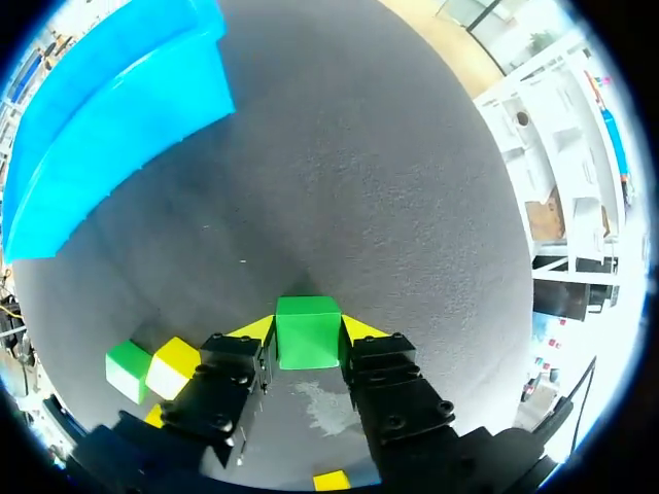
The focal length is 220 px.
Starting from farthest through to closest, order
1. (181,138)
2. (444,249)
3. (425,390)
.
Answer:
(444,249)
(181,138)
(425,390)

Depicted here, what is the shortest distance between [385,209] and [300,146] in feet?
0.208

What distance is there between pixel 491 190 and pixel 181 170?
9.26 inches

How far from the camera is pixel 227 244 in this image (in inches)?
4.50

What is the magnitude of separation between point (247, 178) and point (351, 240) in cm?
6.9

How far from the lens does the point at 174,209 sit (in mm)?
111

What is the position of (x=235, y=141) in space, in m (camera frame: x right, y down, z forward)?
(-0.049, -0.060, 0.116)

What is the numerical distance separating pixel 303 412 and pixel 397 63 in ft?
0.937

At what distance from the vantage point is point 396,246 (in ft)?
0.413

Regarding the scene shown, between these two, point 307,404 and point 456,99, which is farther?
point 456,99

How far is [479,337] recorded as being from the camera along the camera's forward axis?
134mm

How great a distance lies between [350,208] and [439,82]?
0.159 metres

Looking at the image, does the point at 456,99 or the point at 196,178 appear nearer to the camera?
the point at 196,178

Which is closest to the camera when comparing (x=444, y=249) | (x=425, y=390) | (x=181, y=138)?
(x=425, y=390)

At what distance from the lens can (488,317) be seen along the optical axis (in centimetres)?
13.5

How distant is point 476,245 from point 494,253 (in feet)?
0.092

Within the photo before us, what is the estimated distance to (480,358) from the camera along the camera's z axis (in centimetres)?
13.4

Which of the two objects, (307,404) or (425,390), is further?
(307,404)

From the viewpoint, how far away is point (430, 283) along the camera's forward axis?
0.420 ft

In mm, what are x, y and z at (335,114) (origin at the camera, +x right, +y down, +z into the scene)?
(12, -81, 124)

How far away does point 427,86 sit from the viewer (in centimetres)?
13.5

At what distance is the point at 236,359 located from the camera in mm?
62

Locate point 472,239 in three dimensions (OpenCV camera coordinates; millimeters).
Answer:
(117, -1, 134)
